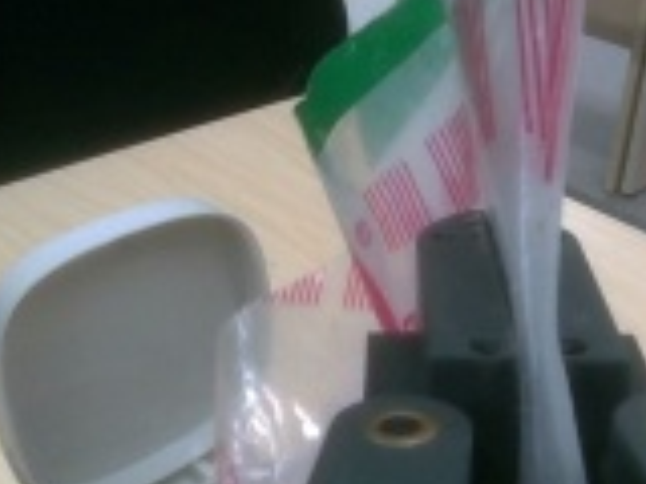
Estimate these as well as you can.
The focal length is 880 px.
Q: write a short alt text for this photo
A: a dark gripper by a clear plastic wrapper with pink stripes and a green edge, next to a pale rounded container on a wooden table.
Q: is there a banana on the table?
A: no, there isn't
Q: How far back from the lens is the spot at pixel column 635, row 187? Answer in mm.
A: 1886
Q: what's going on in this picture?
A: a dark gripper is up close to crinkly see-through plastic packaging with pink lines and a green part, with a whitish rounded dish-like object to the left on a light wood surface.
